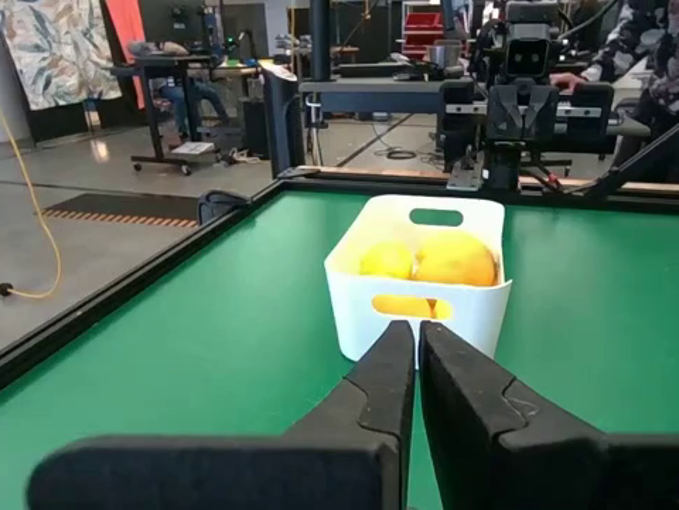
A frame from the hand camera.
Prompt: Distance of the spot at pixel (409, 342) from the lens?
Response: 9.2 centimeters.

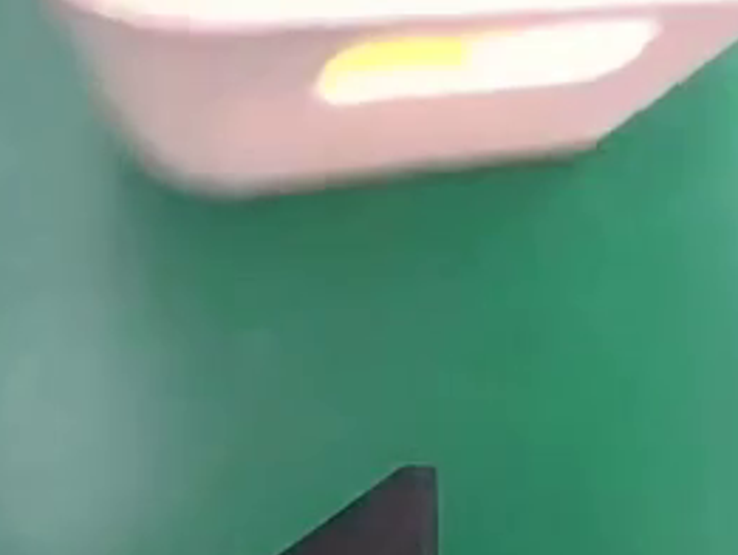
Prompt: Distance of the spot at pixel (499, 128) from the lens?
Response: 19.0 centimeters.

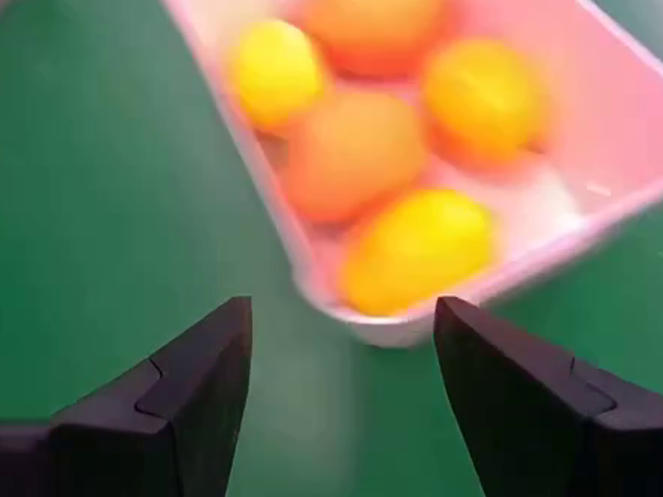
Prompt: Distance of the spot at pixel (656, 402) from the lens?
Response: 6.6 centimeters.

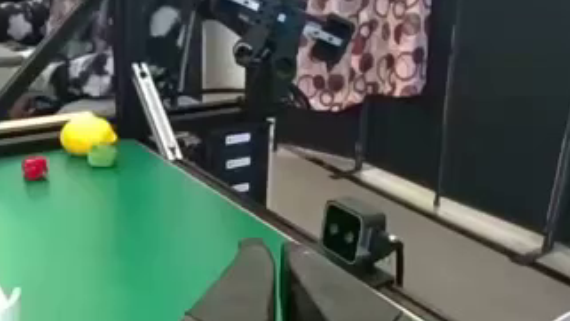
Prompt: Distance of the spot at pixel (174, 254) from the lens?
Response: 49.7 centimeters.

